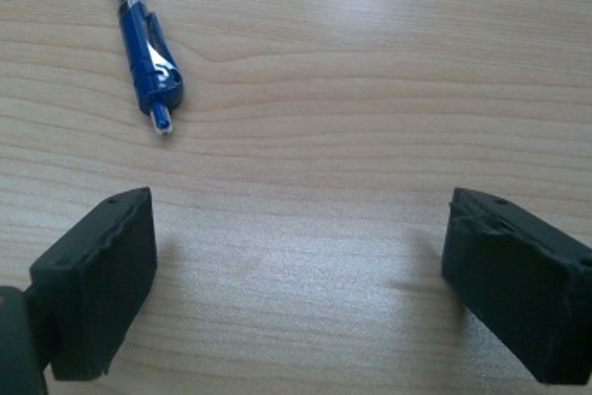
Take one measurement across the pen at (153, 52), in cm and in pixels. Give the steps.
Real span ~ 1.5 cm
Endpoints: (128, 60), (168, 49)
Span in the image = sqrt((168 - 128)**2 + (60 - 49)**2) = 41 px
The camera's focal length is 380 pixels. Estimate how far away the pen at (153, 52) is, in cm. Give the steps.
Distance from the camera = focal length * real span / span in the image = 380 * 1.5 / 41 = 13.9 cm
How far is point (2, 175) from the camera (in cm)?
11.7
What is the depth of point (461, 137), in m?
0.125
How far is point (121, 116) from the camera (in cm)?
12.8
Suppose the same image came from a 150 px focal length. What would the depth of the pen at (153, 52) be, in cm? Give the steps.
Distance from the camera = focal length * real span / span in the image = 150 * 1.5 / 41 = 5.5 cm
